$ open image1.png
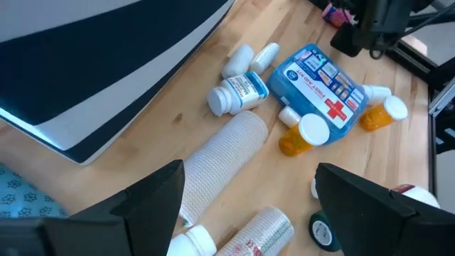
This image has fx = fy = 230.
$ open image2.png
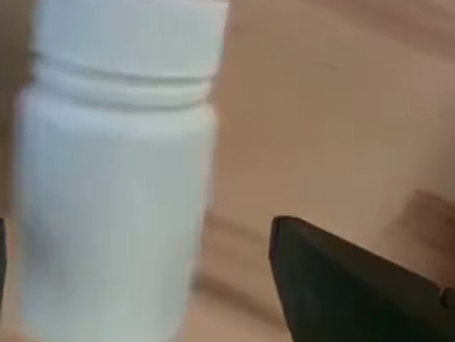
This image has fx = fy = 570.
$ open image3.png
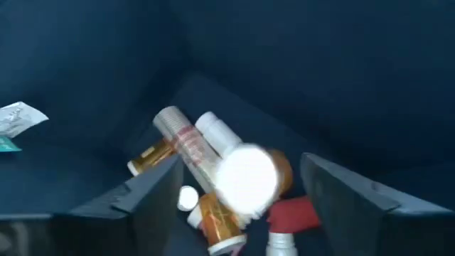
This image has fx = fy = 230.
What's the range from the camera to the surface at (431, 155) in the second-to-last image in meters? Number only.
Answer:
0.149
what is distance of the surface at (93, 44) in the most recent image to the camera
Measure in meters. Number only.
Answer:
0.238
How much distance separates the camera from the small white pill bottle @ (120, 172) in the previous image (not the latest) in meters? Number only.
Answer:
0.101
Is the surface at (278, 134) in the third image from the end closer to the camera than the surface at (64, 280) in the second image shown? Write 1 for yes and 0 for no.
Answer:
0
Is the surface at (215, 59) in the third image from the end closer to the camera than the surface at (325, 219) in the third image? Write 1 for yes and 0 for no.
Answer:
0
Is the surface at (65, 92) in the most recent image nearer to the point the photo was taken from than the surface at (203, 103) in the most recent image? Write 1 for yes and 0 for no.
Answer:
1
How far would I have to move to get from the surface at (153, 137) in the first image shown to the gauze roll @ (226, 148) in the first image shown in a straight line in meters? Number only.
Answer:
0.102
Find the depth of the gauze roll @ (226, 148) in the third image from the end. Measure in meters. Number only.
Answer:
0.293
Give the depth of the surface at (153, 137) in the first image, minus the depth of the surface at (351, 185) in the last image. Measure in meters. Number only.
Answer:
0.240
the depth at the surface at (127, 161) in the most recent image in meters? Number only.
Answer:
0.368
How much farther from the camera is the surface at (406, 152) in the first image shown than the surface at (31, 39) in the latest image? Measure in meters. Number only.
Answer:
0.296
